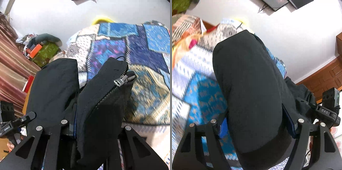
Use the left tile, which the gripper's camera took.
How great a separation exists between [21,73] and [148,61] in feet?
6.343

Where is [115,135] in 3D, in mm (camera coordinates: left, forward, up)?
(-29, 62, -47)

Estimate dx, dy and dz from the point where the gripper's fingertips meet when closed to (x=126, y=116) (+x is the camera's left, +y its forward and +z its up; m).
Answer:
(-0.104, 0.036, -0.036)

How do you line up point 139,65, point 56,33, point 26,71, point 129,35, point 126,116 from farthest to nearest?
point 26,71 → point 56,33 → point 129,35 → point 139,65 → point 126,116

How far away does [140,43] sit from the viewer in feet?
0.965

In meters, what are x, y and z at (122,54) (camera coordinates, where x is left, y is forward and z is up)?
(-0.146, 0.278, 0.121)

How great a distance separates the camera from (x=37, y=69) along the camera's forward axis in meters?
1.537

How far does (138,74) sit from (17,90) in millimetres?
1834

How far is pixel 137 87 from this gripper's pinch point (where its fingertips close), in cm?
14.8

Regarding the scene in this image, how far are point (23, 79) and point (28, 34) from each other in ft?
3.455

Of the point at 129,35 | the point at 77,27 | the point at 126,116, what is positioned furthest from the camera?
the point at 77,27

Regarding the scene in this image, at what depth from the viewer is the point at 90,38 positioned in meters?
0.423

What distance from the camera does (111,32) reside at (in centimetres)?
39.9

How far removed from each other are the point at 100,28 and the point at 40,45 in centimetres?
114.7

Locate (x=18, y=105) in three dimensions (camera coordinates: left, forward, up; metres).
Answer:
(1.426, 1.243, -0.436)

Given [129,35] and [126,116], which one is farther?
[129,35]

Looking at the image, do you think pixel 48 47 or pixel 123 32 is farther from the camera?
pixel 48 47

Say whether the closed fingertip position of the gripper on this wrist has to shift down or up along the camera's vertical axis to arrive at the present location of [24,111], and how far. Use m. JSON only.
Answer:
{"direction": "down", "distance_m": 0.251}

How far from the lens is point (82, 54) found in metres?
0.412

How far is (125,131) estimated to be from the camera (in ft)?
0.201

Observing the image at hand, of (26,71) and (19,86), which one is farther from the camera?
(26,71)

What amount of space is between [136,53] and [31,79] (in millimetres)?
1219

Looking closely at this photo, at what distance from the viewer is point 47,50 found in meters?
1.283

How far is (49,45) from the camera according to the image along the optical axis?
1312 mm

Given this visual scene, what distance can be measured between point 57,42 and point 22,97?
1.358 metres

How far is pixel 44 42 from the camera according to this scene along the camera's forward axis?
1188mm

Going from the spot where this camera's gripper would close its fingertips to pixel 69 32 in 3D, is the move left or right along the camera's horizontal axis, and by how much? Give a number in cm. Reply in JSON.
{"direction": "left", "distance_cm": 24.8}
